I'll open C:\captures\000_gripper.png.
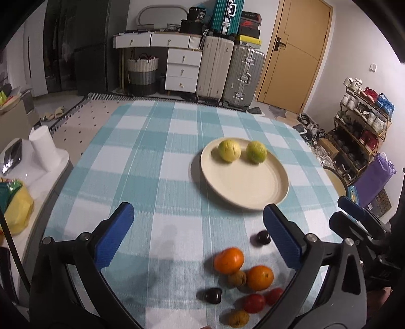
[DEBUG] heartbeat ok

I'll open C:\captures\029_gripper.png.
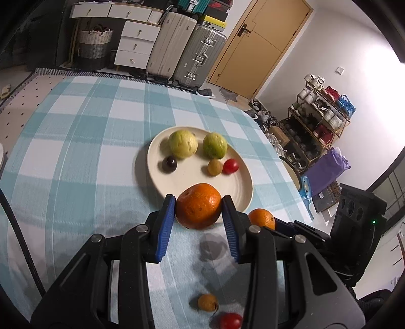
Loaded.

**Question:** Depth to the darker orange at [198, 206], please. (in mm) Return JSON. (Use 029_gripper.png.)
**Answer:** {"estimate_mm": 118}

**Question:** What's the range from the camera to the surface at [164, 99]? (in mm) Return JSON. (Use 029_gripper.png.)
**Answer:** {"estimate_mm": 448}

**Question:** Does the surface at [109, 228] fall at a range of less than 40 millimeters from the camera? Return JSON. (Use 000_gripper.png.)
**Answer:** {"estimate": false}

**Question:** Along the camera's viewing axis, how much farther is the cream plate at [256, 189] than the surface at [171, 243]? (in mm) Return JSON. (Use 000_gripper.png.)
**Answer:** {"estimate_mm": 112}

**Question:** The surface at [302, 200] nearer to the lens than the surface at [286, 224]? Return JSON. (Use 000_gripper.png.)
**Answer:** {"estimate": false}

